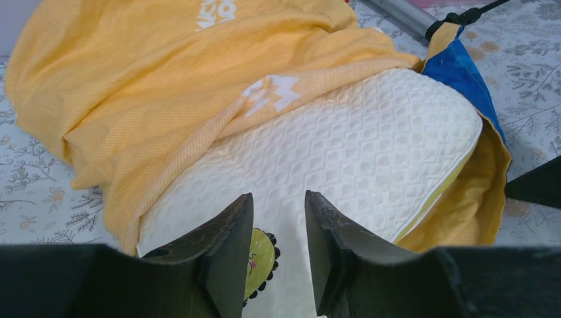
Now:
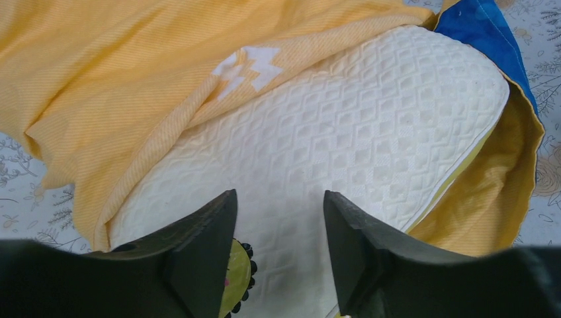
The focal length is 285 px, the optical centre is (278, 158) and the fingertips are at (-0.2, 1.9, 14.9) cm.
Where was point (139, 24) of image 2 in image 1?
[175, 51]
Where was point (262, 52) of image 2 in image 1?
[284, 80]
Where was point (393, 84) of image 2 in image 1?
[390, 112]
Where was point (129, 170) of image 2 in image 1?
[166, 170]
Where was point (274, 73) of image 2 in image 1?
[293, 97]
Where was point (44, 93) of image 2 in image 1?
[87, 104]
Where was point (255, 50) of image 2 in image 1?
[278, 78]
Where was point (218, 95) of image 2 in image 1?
[245, 113]
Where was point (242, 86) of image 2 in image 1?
[266, 106]
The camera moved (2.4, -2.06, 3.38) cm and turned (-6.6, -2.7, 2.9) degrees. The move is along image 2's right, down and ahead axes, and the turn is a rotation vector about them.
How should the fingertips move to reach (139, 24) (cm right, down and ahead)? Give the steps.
Match in image 1: (175, 51)
Lens distortion: small
With the camera's turn undone = (175, 51) rotated by (6.6, 2.7, -2.9) degrees = (179, 19)
Shift in x = 179 - 139 = 40 px
Pixels from centre = 179 - 278 = -99 px
Depth = (focal length · move right - pixels from centre · move ahead) / shift = (285 · 2.4 - (-99) · 3.38) / 40 = (684 - (-334.62)) / 40 = 1018.62 / 40 = 25.5 cm
Right of the camera = (x - centre x) · depth / focal length = (139 - 278) · 25.5 / 285 = -12.4 cm
Down from the camera = (y - centre y) · depth / focal length = (24 - 158) · 25.5 / 285 = -12.0 cm
Offset = (right, down, depth) - fingertips = (-12.4, -12.0, 25.5) - (-0.2, 1.9, 14.9) = (-12.2, -13.9, 10.6) cm
Between the fingers? no
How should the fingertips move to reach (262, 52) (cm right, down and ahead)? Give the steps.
Match in image 1: (284, 80)
Lens distortion: small
With the camera's turn undone = (284, 80) rotated by (6.6, 2.7, -2.9) degrees = (293, 43)
Shift in x = 293 - 262 = 31 px
Pixels from centre = 293 - 278 = 15 px
Depth = (focal length · move right - pixels from centre · move ahead) / shift = (285 · 2.4 - 15 · 3.38) / 31 = (684 - 50.7) / 31 = 633.3 / 31 = 20.4 cm
Right of the camera = (x - centre x) · depth / focal length = (262 - 278) · 20.4 / 285 = -1.1 cm
Down from the camera = (y - centre y) · depth / focal length = (52 - 158) · 20.4 / 285 = -7.6 cm
Offset = (right, down, depth) - fingertips = (-1.1, -7.6, 20.4) - (-0.2, 1.9, 14.9) = (-0.9, -9.5, 5.5) cm
Between the fingers? no
